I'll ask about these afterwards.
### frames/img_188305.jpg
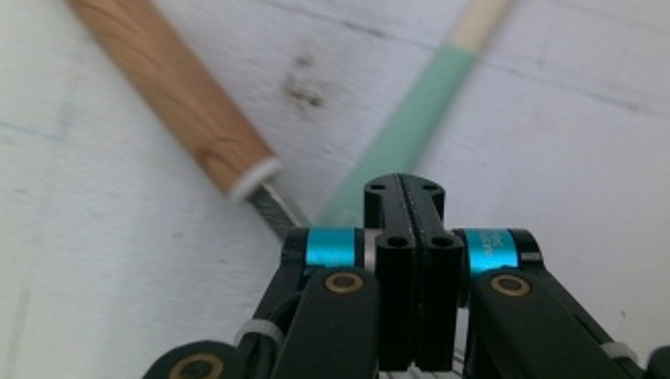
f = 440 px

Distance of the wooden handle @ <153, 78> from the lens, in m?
0.14

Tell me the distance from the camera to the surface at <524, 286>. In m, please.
0.07

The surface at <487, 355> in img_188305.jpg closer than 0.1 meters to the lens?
yes

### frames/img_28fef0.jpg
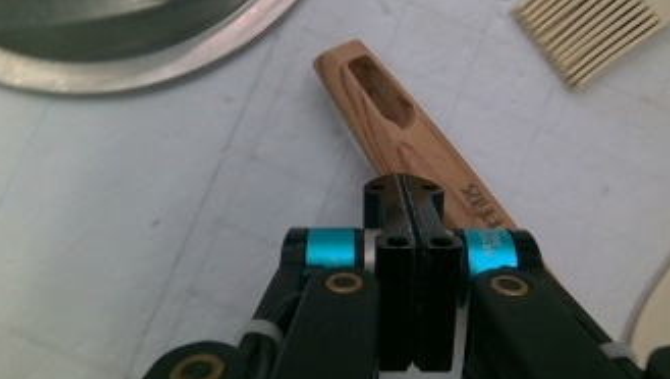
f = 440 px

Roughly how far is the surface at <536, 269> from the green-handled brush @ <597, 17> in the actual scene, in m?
0.09

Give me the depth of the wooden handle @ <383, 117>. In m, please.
0.10

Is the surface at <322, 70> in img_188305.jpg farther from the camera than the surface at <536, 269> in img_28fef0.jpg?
yes

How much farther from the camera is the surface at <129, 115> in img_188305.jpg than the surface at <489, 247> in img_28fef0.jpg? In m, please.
0.08

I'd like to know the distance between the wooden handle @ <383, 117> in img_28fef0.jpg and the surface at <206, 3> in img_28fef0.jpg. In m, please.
0.06

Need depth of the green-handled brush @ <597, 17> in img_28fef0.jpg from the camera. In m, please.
0.12

